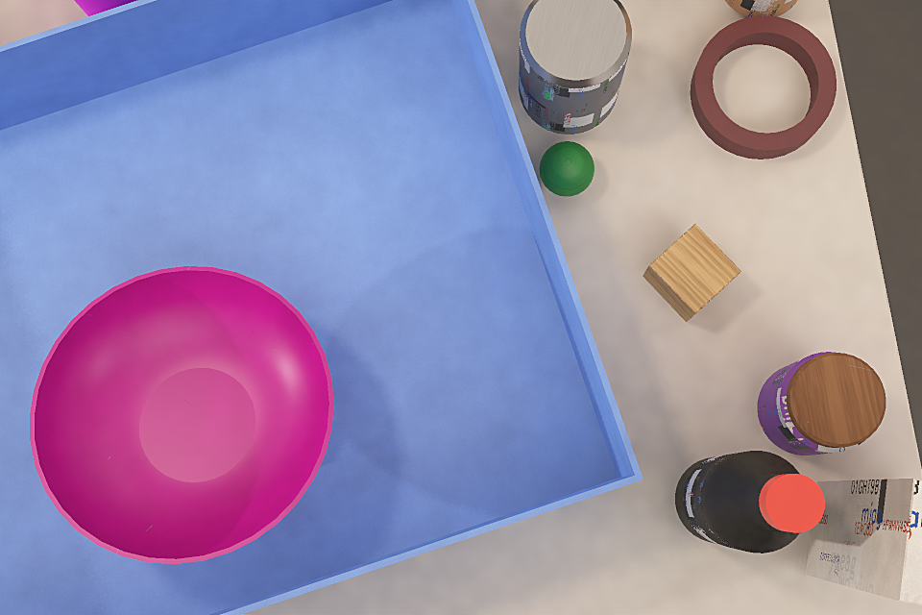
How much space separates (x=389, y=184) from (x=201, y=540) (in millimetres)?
292

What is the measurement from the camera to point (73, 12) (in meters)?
0.911

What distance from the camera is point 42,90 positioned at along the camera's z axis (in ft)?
2.807

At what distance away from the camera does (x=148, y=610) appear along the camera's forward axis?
2.745 ft

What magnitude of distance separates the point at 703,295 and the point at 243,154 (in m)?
0.354

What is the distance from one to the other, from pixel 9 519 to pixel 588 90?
0.509m

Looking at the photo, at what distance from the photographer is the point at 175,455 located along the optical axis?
0.791 metres

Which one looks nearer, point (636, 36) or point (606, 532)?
point (606, 532)

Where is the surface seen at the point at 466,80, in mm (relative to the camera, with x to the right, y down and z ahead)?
(4, -170, 887)

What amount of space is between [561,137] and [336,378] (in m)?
0.243

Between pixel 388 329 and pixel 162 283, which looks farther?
pixel 388 329

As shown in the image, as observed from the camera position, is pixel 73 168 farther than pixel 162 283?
Yes

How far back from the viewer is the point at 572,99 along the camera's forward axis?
2.617ft

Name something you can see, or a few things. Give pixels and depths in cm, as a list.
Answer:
- bowl (181,414): 79.9 cm
- ball (567,168): 83.6 cm

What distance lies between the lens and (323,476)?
0.846 meters

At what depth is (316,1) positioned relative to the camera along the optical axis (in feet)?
2.820

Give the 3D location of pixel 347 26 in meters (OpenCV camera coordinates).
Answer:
(-0.086, -0.213, 0.897)

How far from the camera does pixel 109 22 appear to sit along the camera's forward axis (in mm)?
791
